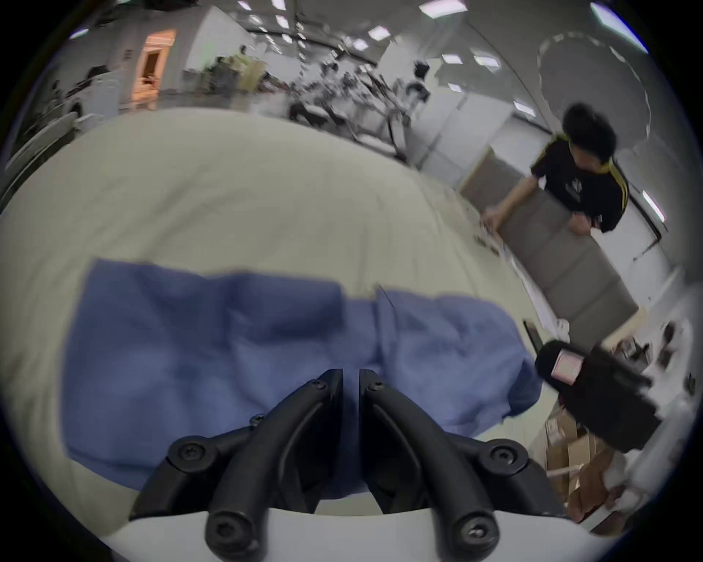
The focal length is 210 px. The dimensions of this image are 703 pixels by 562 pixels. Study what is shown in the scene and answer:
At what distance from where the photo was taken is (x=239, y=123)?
0.467 metres

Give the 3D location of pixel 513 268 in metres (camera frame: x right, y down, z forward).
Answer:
(0.601, -0.053, 0.623)

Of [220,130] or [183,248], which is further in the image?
[220,130]

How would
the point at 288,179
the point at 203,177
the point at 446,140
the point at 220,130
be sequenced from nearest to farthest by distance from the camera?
the point at 203,177, the point at 288,179, the point at 220,130, the point at 446,140

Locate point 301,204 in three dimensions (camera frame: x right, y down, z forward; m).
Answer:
(-0.072, -0.112, 0.281)

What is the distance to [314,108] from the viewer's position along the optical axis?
266.7 centimetres

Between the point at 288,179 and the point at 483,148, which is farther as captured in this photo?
the point at 483,148

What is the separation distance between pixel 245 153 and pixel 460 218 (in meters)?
0.687

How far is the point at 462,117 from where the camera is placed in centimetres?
215.5

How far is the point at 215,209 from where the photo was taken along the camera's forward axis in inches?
7.98

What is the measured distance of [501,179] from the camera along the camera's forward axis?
821mm

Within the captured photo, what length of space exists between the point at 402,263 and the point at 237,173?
0.294 meters

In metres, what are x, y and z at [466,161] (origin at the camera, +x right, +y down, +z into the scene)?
(1.510, -1.596, 2.167)

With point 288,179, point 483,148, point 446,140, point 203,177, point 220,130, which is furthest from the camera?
point 446,140

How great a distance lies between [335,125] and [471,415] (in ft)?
16.773

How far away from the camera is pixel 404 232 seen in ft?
1.192

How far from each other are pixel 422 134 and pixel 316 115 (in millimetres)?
1866

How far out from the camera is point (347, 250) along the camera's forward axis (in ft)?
0.836

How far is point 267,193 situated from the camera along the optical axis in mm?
265

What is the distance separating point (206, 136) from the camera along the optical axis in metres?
0.330

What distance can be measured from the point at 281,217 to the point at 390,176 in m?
0.503

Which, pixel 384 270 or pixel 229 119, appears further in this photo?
pixel 229 119

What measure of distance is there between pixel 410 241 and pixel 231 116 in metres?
0.788
